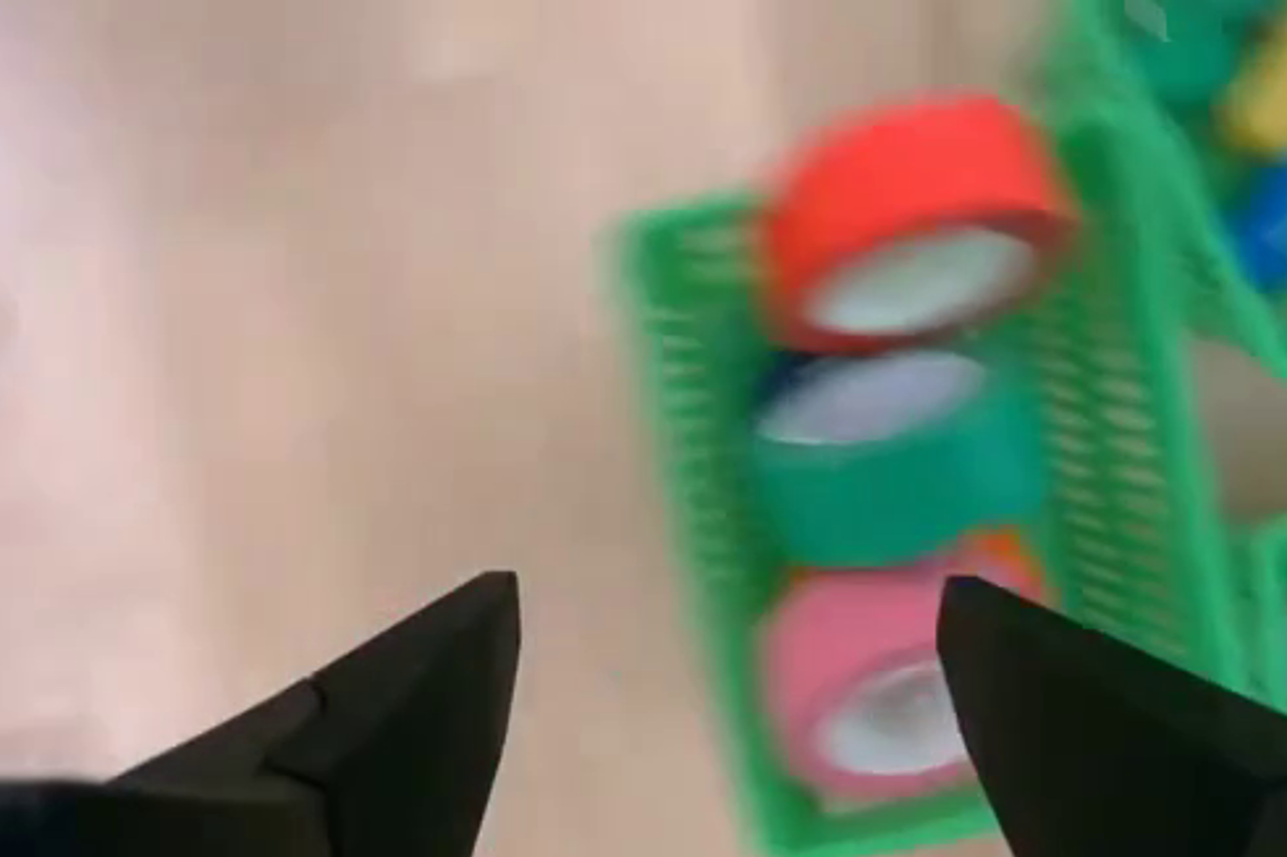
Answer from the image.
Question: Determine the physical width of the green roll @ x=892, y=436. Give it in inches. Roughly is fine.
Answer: 2

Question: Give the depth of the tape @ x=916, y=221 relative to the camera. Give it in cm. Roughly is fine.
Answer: 16

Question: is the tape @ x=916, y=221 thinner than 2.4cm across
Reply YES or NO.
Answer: NO

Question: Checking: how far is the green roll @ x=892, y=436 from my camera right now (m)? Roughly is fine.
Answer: 0.18

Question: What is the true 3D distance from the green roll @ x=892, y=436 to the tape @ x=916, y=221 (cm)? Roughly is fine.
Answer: 4

